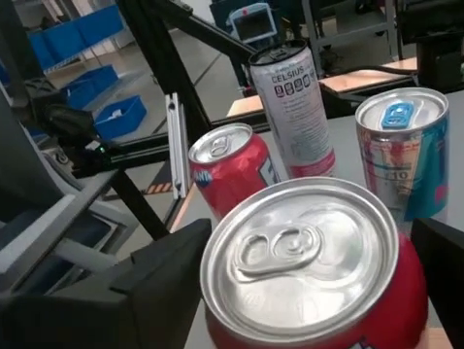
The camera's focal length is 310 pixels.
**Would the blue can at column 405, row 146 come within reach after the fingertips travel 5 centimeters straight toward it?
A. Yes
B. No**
B

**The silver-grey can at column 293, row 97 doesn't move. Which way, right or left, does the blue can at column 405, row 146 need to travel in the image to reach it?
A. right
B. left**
B

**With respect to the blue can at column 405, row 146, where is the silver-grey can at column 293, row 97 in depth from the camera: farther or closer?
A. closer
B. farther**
B

